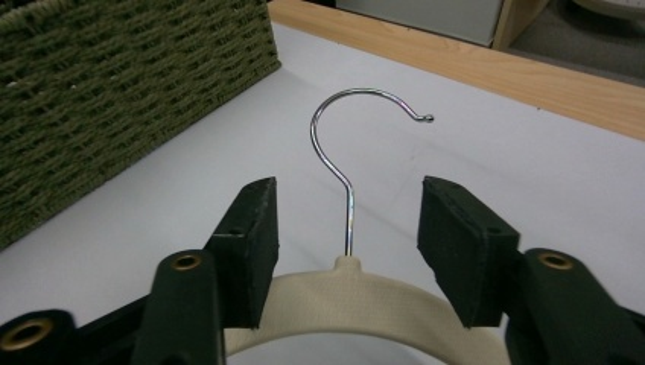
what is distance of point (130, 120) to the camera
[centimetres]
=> I'd estimate 24.9 cm.
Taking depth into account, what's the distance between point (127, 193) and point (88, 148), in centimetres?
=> About 4.1 cm, straight-line.
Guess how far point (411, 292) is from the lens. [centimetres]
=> Around 8.8 cm.
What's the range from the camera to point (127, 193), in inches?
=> Roughly 9.8 in.
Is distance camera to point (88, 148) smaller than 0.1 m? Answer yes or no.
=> no
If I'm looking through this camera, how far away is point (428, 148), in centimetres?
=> Its depth is about 23.6 cm.
